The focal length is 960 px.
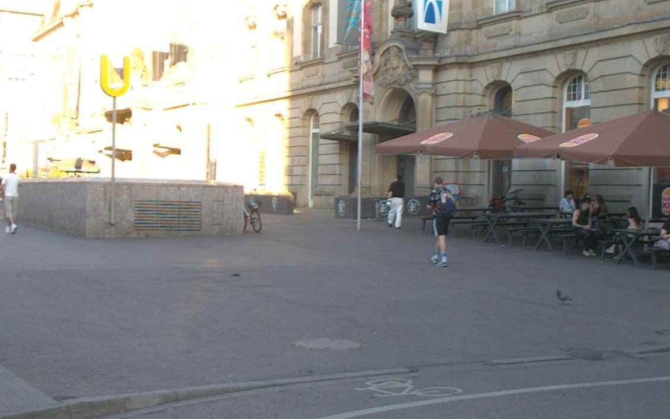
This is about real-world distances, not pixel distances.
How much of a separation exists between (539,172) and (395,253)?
41.2ft

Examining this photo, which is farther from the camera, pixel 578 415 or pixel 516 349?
pixel 516 349

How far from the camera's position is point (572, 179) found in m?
34.9

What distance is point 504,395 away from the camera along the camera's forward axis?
7.55 metres

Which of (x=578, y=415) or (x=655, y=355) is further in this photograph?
(x=655, y=355)

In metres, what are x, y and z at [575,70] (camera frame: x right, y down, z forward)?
(7.83, -4.34, 31.39)

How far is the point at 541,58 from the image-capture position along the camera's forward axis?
32451 mm

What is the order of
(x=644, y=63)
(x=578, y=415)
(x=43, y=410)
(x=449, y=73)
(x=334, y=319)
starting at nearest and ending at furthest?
(x=43, y=410) → (x=578, y=415) → (x=334, y=319) → (x=644, y=63) → (x=449, y=73)

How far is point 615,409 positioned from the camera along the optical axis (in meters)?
7.26

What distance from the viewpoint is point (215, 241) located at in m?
23.7

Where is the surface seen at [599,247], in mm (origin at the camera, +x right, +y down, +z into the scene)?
(6707, 926, 24536)

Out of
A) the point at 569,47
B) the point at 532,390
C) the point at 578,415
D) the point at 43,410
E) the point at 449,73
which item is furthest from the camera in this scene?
the point at 449,73

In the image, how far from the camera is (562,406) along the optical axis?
732 centimetres

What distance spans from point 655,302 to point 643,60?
1562cm

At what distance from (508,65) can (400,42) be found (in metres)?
5.51

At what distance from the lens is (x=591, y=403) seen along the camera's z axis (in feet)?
24.4

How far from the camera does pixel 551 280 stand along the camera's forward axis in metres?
17.4

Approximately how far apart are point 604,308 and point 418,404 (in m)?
7.06

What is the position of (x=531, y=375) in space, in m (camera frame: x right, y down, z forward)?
(1.77, 1.42, 8.70)

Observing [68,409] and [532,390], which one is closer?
[68,409]

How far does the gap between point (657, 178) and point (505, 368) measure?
71.2ft

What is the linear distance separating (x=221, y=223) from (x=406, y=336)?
53.6ft

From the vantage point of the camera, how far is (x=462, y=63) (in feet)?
117
